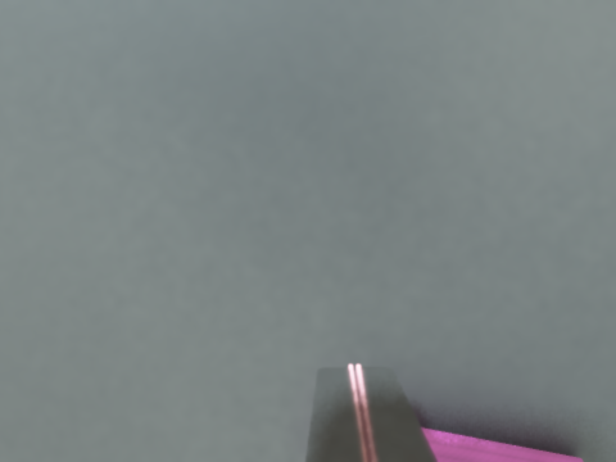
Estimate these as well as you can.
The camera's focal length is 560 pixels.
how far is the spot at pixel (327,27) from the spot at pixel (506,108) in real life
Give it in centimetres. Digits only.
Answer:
3.8
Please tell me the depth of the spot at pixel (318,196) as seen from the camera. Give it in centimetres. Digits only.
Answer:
11.6
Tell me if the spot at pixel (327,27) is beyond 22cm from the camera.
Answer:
nope
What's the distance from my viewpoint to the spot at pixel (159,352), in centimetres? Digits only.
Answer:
13.0
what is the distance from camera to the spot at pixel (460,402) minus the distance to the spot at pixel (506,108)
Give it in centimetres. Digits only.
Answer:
2.9
